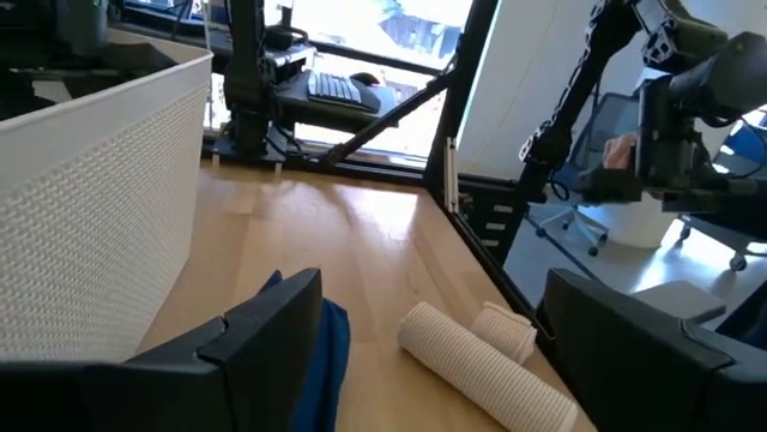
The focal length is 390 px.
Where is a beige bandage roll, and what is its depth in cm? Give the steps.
Position in the image: (523, 402)
Endpoints: (470, 399), (501, 353)
Size in pixels = √((501 − 470)² + (399 − 353)²) = 55 px
Physical size ≈ 4.7 cm
Depth = focal length × physical size / size in pixels = 390 × 4.7 / 55 = 33.3 cm
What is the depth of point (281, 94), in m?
0.976
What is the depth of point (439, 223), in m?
0.679
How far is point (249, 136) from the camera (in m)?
0.688
